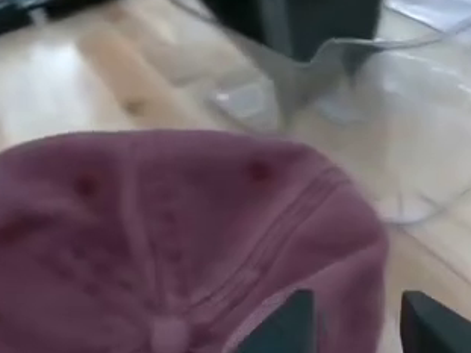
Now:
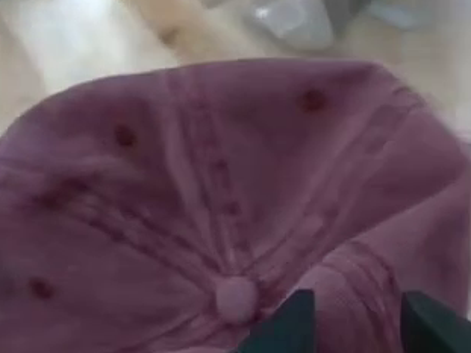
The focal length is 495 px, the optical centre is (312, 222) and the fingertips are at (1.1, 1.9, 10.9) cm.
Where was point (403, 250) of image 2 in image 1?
[329, 297]
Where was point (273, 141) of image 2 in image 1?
[220, 202]
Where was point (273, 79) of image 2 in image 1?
[226, 148]
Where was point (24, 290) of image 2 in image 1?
out of view
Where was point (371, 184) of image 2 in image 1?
[300, 243]
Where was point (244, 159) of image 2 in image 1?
[193, 215]
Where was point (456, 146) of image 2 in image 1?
[374, 216]
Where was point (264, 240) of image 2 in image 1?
[201, 288]
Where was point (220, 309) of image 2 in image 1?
[155, 348]
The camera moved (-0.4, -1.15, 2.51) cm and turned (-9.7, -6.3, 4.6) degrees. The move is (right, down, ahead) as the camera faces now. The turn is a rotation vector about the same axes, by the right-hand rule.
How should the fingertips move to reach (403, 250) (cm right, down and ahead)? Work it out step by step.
Same point in image 1: (329, 297)
Lens distortion: small
Without the rotation = (329, 297) rotated by (9.7, 6.3, -4.6) degrees = (386, 209)
Disparity in y = 209 - 250 = -41 px
Pixels from centre = 209 - 222 = -13 px
Depth = (focal length * move down - pixels from centre * move ahead) / disparity = (495 * (-1.15) - (-13) * 2.51) / (-41) = (-569.25 - (-32.63)) / (-41) = -536.62 / (-41) = 13.1 cm
Right of the camera = (x - centre x) * depth / focal length = (403 - 312) * 13.1 / 495 = 2.4 cm
Down from the camera = (y - centre y) * depth / focal length = (250 - 222) * 13.1 / 495 = 0.7 cm
Offset = (right, down, depth) - fingertips = (2.4, 0.7, 13.1) - (1.1, 1.9, 10.9) = (1.3, -1.2, 2.2) cm
Between the fingers? no
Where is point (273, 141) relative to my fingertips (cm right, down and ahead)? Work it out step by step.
Same point in image 1: (220, 202)
Lens distortion: small
Without the rotation = (220, 202) rotated by (9.7, 6.3, -4.6) degrees = (269, 123)
Disparity in y = 123 - 141 = -18 px
Pixels from centre = 123 - 222 = -99 px
Depth = (focal length * move down - pixels from centre * move ahead) / disparity = (495 * (-1.15) - (-99) * 2.51) / (-18) = (-569.25 - (-248.49)) / (-18) = -320.76 / (-18) = 17.8 cm
Right of the camera = (x - centre x) * depth / focal length = (273 - 312) * 17.8 / 495 = -1.4 cm
Down from the camera = (y - centre y) * depth / focal length = (141 - 222) * 17.8 / 495 = -2.9 cm
Offset = (right, down, depth) - fingertips = (-1.4, -2.9, 17.8) - (1.1, 1.9, 10.9) = (-2.5, -4.8, 6.9) cm
Between the fingers? no
